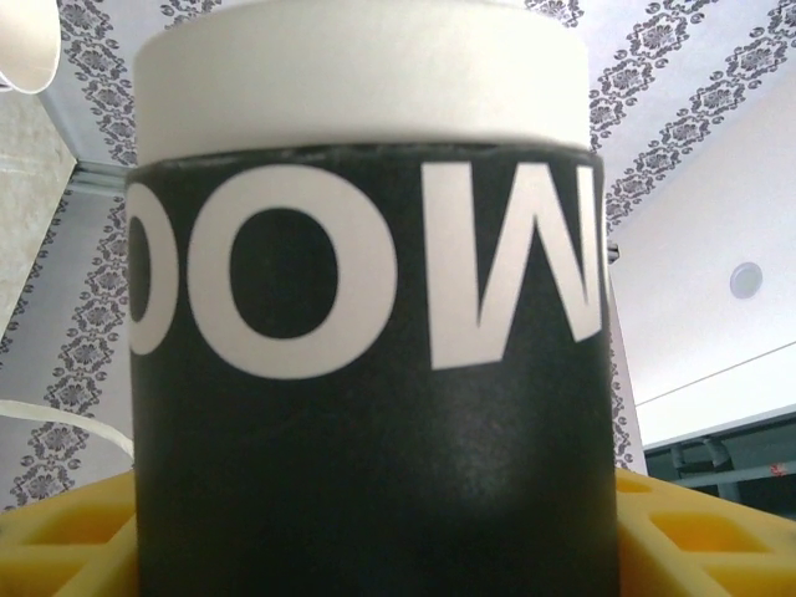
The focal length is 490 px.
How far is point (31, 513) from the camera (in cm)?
7.1
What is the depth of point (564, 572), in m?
0.062
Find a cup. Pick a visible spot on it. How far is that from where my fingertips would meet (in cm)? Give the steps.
Where the fingertips would meet: pixel (393, 481), depth: about 9.4 cm
Cup: pixel (368, 266), depth: about 5.4 cm
Forward = object depth - fingertip depth = 5.4 - 9.4 = -4.0 cm
Right of the fingertips: about -0.3 cm
Down from the fingertips: about -3.8 cm
Total distance = sqrt(forward^2 + right^2 + down^2) = sqrt((-4.0)^2 + (-0.3)^2 + (-3.8)^2) = 5.5 cm
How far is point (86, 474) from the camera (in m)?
0.080
